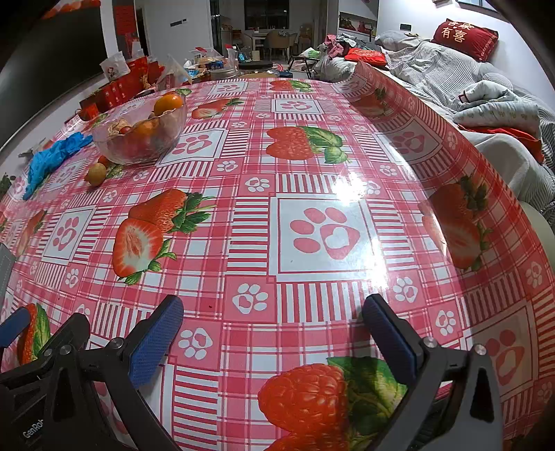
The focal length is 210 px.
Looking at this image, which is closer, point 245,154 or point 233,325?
point 233,325

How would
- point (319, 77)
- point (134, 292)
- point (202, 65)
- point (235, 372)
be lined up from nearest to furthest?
1. point (235, 372)
2. point (134, 292)
3. point (202, 65)
4. point (319, 77)

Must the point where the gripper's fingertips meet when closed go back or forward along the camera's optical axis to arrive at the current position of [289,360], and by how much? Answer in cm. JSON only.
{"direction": "back", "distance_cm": 3.4}

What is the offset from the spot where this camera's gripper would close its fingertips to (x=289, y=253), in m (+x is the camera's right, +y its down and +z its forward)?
(0.010, -0.026, 0.003)

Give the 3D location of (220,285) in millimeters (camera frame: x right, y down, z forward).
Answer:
(-30, 28, 120)

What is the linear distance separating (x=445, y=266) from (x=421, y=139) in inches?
6.13

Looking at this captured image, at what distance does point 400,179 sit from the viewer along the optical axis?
0.573ft

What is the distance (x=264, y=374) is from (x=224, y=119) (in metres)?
0.282

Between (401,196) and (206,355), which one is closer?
(206,355)

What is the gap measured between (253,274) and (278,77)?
595 mm

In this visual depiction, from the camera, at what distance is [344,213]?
15.1 centimetres

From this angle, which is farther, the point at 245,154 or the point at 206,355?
the point at 245,154

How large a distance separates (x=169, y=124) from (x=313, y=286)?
20.7cm

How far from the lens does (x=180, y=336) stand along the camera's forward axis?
10.1 cm

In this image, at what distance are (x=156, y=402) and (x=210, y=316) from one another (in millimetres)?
62

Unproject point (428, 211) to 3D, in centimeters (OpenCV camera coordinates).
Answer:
(13.8, -2.3, 15.0)

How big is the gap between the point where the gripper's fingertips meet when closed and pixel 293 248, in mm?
32

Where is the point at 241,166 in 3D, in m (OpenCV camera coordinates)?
(-0.027, -0.064, 0.184)

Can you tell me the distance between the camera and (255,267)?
0.127 meters

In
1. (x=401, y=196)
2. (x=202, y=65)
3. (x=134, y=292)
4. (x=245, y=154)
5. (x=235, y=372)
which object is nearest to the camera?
(x=235, y=372)

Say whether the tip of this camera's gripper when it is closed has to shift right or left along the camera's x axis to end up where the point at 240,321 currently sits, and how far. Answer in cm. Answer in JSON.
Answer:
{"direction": "left", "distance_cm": 1.8}

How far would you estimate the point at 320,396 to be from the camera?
8.2cm

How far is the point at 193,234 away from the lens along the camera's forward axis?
142 mm

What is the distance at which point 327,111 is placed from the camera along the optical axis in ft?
0.881

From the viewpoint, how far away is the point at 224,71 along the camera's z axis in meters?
0.452

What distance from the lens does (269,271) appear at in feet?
0.410

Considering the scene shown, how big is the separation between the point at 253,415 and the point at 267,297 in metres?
0.066
